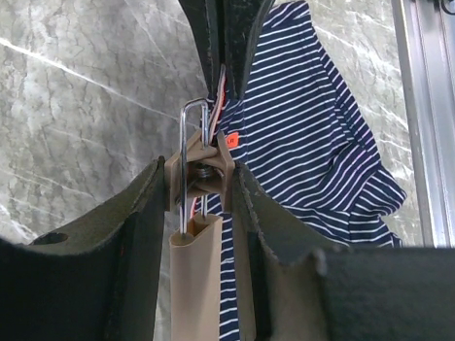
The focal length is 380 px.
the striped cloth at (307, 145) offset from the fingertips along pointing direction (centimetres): 10.0
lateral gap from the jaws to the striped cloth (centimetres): 7.7 to the right
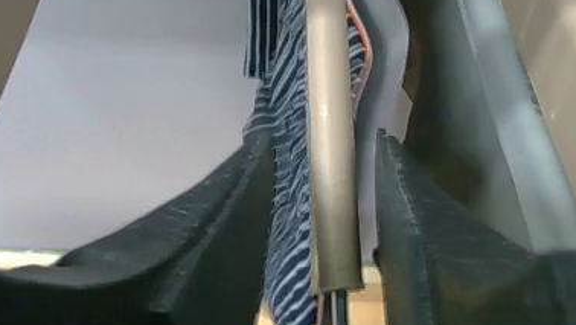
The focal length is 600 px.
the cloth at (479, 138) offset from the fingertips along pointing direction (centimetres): 3.1
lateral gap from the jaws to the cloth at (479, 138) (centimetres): 5.1 to the right
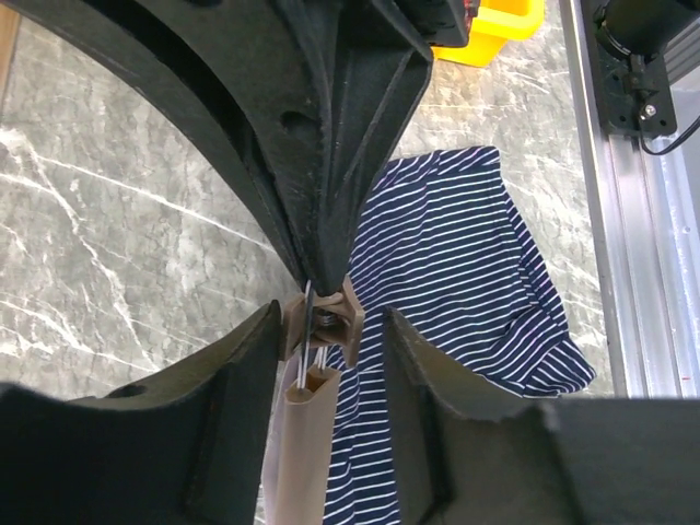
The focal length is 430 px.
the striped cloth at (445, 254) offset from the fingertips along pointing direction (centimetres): 12.5
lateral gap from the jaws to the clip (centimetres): 0.3 to the right
